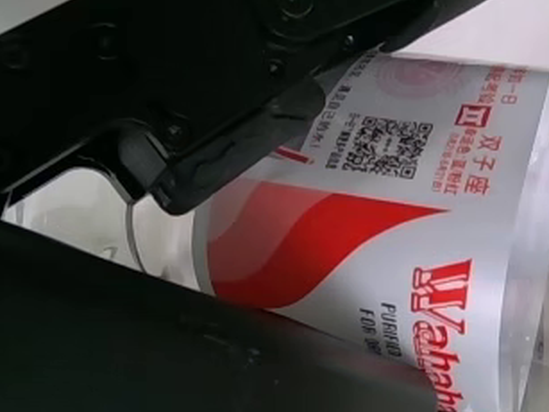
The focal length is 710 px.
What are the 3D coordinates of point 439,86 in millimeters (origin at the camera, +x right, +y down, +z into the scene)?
(24, -17, 100)

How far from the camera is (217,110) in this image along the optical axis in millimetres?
82

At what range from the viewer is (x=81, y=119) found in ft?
0.255

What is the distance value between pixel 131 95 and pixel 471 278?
4.7 centimetres

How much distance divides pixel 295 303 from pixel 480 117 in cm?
3.7

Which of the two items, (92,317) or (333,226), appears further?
(333,226)

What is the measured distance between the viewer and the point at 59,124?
77mm

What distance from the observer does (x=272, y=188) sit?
0.104 meters

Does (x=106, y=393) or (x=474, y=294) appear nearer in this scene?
(x=106, y=393)

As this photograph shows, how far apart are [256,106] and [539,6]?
41.9 centimetres

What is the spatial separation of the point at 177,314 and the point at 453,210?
4.0cm

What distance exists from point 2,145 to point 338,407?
44 mm

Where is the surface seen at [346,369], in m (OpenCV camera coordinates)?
(0.008, 0.018, 0.080)

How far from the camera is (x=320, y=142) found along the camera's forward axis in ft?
0.336

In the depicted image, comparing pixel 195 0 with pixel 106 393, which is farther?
pixel 195 0

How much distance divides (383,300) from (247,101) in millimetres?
33

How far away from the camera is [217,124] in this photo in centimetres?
8.2

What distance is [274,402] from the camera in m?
0.071

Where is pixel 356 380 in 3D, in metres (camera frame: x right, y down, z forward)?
(0.010, 0.020, 0.080)

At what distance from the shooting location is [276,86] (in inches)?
3.32

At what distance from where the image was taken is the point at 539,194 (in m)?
0.087
